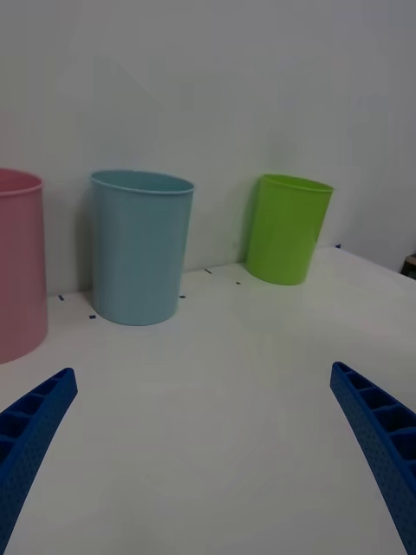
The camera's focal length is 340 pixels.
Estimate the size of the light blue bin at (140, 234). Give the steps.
Actual size ≈ 27.1 cm
Edge pixels: (142, 172), (142, 324)
Size in pixels = 324 - 172 = 152 px
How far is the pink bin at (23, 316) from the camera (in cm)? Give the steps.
Actual size ≈ 24.9 cm
Edge pixels: (23, 173), (23, 355)
Size in pixels = 355 - 173 = 182 px
Distance from the camera = focal length · actual size / size in pixels = 340 · 24.9 / 182 = 46.5 cm
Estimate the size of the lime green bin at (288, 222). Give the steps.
Actual size ≈ 26.3 cm
Edge pixels: (269, 281), (298, 177)
Size in pixels = √((298 - 269)² + (281 - 177)²) = 108 px
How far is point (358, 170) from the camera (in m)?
1.00
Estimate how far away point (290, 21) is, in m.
0.66
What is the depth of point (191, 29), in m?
0.56
